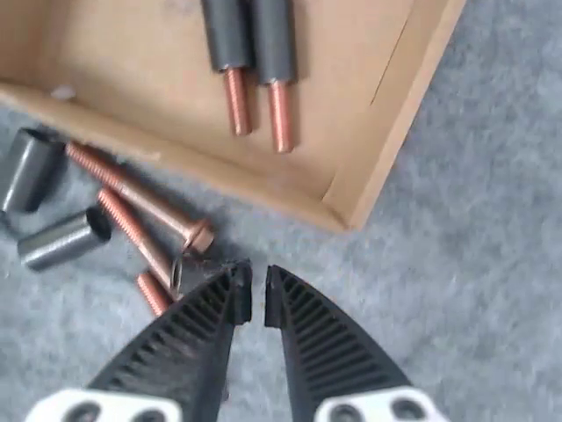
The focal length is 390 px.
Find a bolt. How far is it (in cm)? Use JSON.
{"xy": [198, 235], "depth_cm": 17.8}
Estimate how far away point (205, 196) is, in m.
0.186
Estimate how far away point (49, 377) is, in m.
0.194
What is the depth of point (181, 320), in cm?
10.1
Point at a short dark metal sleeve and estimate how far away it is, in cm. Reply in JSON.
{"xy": [76, 235], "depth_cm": 17.4}
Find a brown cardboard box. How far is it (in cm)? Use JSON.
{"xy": [133, 59], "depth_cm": 17.3}
